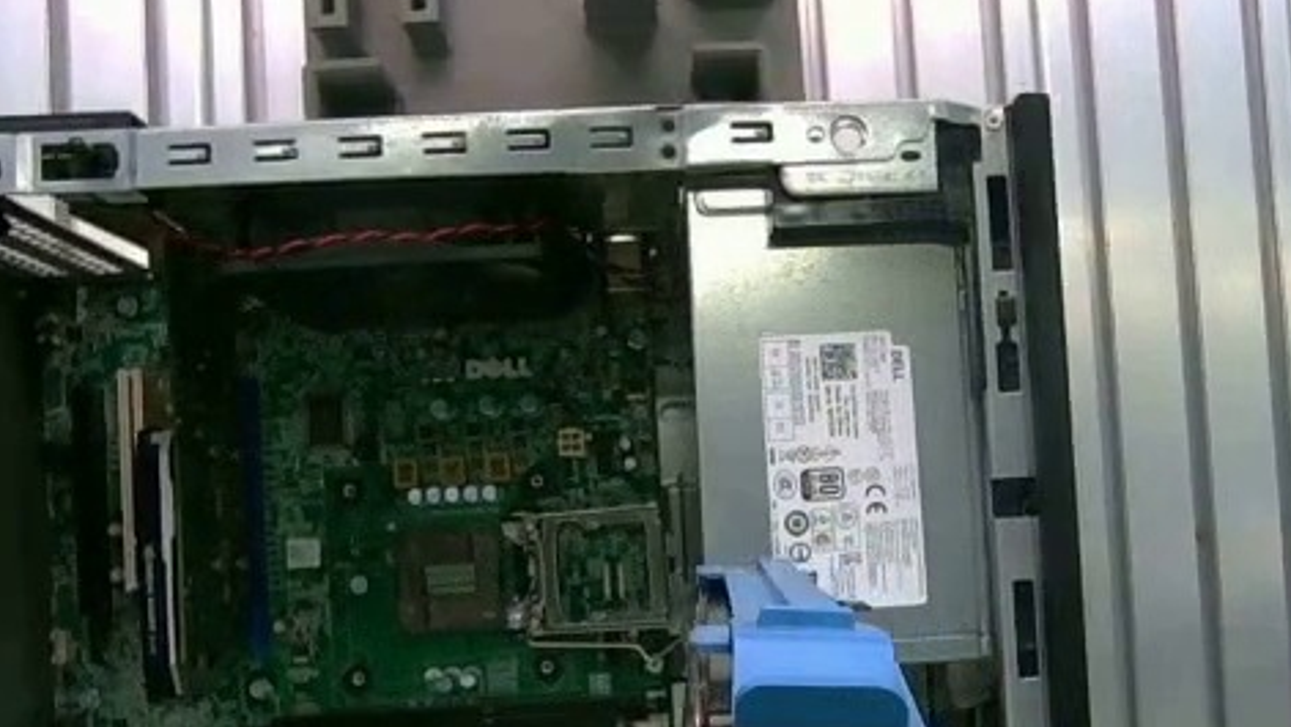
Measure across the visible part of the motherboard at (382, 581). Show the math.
Actual size ≈ 24.6 cm
Edges: (53, 585), (675, 578)
Apparent size = √((675 - 53)² + (585 - 578)²) = 622 px
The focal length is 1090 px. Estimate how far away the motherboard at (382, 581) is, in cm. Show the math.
Depth = focal length · actual size / apparent size = 1090 · 24.6 / 622 = 43.1 cm
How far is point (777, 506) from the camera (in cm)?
30.4
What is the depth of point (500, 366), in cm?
44.0
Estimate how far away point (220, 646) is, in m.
0.393
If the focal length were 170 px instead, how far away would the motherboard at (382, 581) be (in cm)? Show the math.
Depth = focal length · actual size / apparent size = 170 · 24.6 / 622 = 6.7 cm
